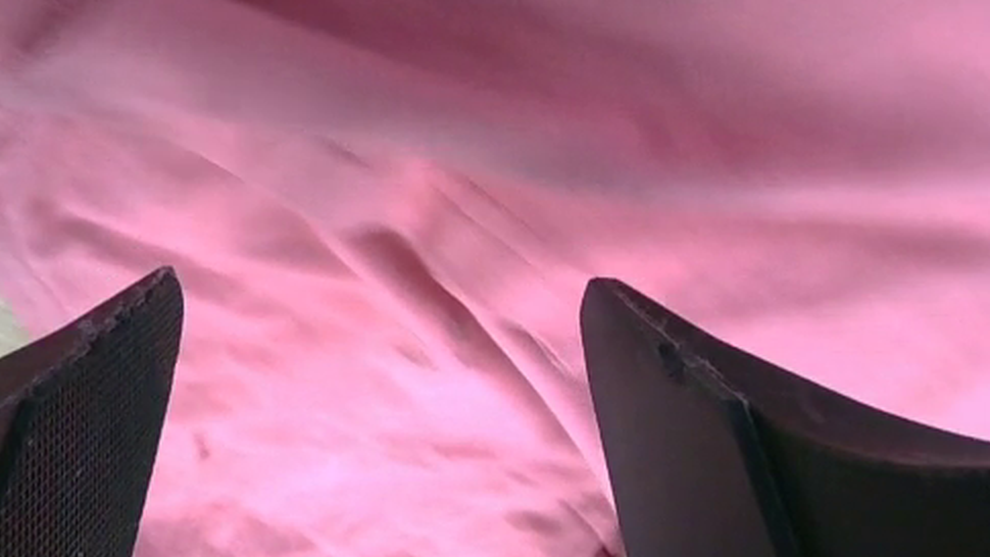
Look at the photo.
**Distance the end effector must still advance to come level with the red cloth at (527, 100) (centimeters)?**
3.3

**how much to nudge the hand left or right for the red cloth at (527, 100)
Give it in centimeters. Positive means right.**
+2.8

